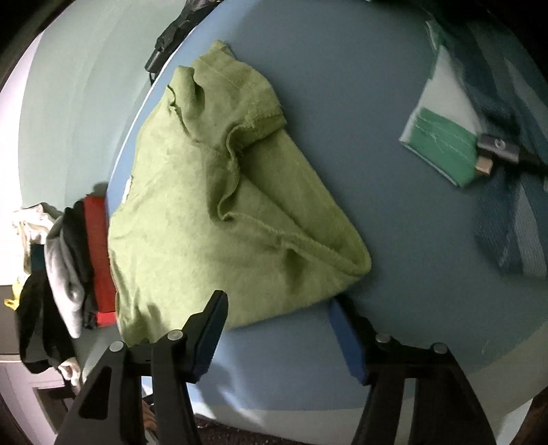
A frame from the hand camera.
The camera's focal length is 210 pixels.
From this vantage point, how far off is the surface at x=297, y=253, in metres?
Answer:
It's 0.121m away.
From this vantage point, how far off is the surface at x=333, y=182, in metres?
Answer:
It's 0.134m away.
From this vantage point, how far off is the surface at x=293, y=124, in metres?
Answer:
It's 0.148m away.
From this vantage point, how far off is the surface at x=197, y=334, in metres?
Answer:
It's 0.076m away.
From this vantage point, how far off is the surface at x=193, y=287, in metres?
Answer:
It's 0.169m away.
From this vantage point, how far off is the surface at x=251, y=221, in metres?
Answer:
It's 0.129m away.
